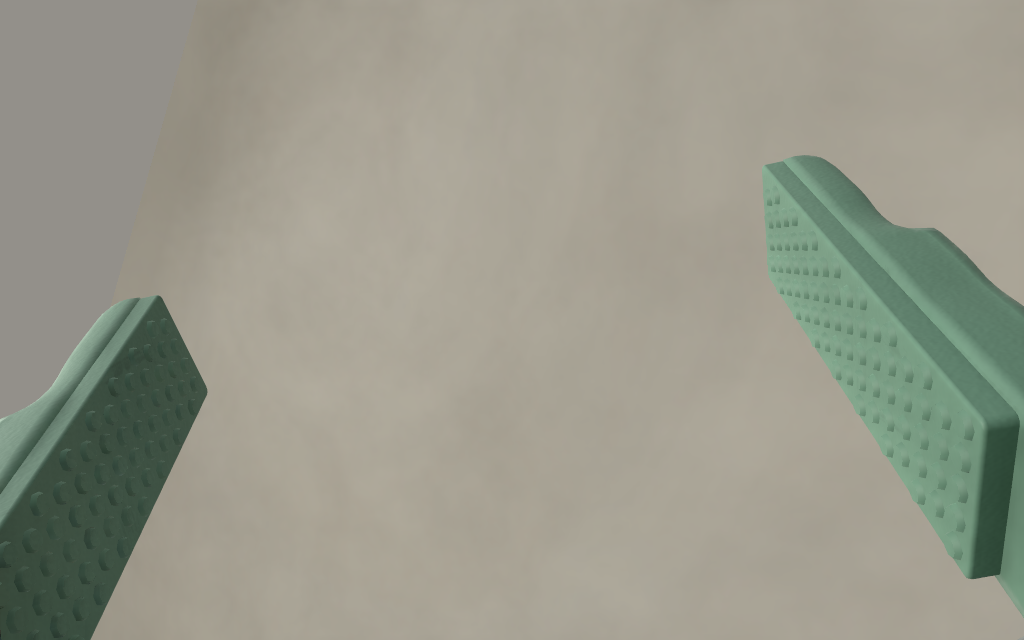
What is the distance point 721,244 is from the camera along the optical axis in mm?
491

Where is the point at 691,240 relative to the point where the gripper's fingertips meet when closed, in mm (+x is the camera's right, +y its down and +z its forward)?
(117, -42, 354)

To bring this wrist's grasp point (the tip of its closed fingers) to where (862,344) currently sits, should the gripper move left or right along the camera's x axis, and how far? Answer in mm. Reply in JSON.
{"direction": "right", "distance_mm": 53}

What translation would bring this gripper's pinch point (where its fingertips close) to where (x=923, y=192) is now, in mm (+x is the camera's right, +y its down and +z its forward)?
(226, -61, 290)

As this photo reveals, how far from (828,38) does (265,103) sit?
0.438m

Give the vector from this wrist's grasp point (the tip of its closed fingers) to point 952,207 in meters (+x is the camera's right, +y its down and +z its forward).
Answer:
(0.237, -0.053, 0.284)

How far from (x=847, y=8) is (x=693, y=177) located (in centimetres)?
12.2

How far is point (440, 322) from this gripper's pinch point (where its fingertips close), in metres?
0.450

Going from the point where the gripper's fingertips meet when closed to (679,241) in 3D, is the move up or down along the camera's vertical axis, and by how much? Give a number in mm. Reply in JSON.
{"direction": "up", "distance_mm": 42}

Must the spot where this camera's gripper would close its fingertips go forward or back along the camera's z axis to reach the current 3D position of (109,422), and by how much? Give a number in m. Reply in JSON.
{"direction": "back", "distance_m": 0.025}

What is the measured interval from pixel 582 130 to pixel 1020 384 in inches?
18.67

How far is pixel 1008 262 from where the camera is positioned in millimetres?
418

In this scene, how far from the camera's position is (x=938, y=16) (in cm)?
43.1

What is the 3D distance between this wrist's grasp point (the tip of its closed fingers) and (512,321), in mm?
418

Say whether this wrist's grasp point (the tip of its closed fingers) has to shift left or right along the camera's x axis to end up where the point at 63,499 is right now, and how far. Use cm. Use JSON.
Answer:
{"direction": "left", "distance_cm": 5.0}

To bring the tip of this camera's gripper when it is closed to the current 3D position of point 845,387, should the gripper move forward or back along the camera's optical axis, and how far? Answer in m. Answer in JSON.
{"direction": "back", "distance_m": 0.030}

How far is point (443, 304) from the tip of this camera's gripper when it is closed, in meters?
0.449

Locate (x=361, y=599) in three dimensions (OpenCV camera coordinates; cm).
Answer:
(-11.6, 21.6, 63.6)

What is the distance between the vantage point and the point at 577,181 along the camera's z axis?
53.8cm

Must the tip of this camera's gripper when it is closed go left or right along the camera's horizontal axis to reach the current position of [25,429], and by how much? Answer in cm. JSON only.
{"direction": "left", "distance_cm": 5.8}
